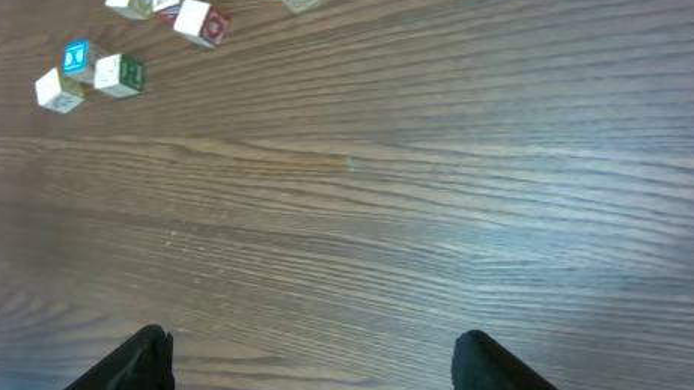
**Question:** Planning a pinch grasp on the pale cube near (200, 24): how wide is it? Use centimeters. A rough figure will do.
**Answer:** 4 centimetres

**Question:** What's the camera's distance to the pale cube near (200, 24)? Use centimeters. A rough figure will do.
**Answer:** 41 centimetres

